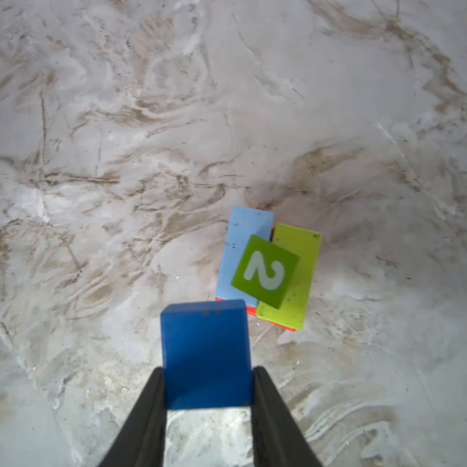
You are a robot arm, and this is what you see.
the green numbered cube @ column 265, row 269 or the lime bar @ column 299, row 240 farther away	the lime bar
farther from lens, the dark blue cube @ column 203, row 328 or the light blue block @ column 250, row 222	the light blue block
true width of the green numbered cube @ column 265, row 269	3 cm
